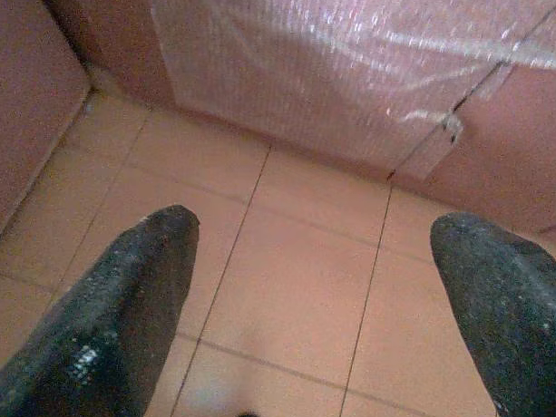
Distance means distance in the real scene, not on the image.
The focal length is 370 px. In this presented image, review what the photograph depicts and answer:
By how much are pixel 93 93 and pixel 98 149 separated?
149mm

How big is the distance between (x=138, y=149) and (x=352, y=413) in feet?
2.26

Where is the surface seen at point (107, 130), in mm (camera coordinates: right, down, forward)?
(-383, -175, 830)

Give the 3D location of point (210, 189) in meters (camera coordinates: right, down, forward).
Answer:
(-0.143, -0.040, 0.787)

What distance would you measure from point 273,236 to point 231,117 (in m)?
0.25

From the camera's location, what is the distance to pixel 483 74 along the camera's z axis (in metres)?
0.40

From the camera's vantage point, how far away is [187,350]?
0.67m

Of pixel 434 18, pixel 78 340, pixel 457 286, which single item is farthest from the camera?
pixel 434 18

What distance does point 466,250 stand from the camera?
8.2 centimetres

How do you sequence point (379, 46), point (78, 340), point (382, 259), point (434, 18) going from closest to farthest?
point (78, 340)
point (434, 18)
point (379, 46)
point (382, 259)

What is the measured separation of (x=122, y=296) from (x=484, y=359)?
72mm

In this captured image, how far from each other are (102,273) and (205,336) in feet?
2.17

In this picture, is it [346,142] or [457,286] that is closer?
[457,286]

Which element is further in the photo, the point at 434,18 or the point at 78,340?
the point at 434,18

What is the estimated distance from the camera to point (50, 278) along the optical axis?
2.288 feet

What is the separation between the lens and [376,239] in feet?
2.53

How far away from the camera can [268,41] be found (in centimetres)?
45.2

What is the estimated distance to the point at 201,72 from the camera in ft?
1.83

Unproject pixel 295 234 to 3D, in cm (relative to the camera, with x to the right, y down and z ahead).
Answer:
(3.6, 5.3, 76.2)

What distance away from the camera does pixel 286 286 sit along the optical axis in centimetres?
72.5

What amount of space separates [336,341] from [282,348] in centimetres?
10.3

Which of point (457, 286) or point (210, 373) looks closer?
point (457, 286)

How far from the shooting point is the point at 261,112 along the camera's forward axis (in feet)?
2.00
